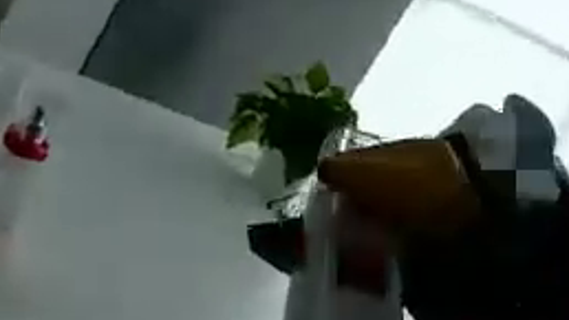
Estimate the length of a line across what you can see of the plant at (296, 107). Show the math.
Physical span ~ 27.9 cm
Endpoints: (263, 147), (327, 72)
Span in pixels = sqrt((327 - 263)**2 + (147 - 72)**2) = 99 px
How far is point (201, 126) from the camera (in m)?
1.649
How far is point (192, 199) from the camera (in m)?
0.851
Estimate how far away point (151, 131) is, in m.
1.133
